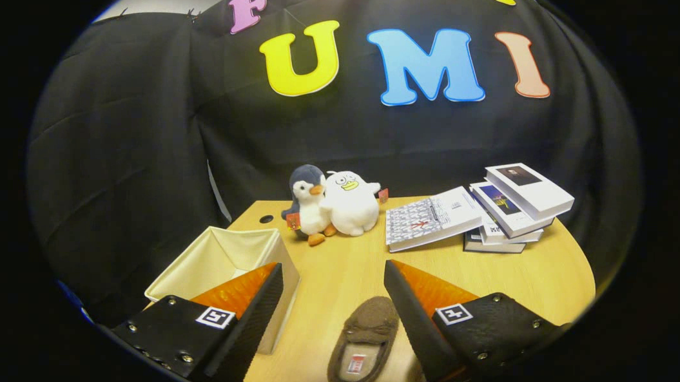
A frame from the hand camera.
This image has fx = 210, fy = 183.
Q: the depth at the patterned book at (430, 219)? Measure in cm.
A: 48.8 cm
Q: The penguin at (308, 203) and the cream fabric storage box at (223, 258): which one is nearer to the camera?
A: The cream fabric storage box
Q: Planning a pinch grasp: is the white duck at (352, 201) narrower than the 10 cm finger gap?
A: No
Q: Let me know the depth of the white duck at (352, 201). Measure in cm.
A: 55.5 cm
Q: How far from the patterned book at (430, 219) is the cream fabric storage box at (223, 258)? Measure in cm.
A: 51.6 cm
